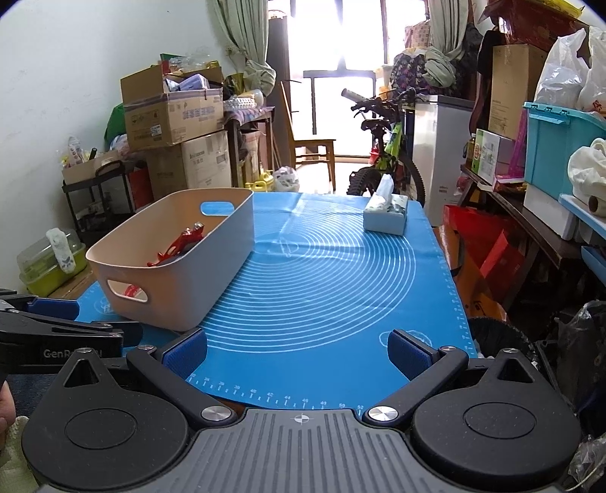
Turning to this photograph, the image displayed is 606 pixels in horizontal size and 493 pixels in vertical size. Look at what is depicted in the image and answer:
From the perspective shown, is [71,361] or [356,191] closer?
[71,361]

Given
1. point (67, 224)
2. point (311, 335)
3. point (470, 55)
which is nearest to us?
point (311, 335)

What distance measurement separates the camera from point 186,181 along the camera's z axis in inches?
46.00

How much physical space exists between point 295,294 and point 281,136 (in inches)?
83.49

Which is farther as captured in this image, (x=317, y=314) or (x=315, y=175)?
(x=315, y=175)

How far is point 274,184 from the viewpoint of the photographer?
206.6cm

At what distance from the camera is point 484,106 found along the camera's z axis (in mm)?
1013

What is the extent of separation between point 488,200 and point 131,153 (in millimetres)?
1814

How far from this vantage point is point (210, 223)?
583 mm

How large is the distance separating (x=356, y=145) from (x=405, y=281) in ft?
10.53

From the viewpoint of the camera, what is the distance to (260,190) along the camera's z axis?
1779mm

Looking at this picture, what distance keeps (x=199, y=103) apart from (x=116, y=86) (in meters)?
0.77

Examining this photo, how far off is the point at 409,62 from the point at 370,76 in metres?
1.16

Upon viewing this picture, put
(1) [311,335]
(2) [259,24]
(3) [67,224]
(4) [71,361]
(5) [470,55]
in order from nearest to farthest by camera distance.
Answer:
(4) [71,361] → (1) [311,335] → (3) [67,224] → (5) [470,55] → (2) [259,24]

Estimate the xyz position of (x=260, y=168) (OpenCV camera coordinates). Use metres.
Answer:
(-0.318, -0.741, 2.019)

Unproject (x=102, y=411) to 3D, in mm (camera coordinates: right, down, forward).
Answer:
(-48, 34, 49)

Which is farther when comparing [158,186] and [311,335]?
[158,186]

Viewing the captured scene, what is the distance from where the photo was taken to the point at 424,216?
68.6 centimetres

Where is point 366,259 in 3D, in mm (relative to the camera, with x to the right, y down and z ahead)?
(118, -15, 518)

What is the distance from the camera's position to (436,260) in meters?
0.51

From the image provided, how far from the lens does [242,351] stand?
1.125 ft

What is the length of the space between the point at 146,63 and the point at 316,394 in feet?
7.23

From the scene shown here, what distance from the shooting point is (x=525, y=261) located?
0.67 m
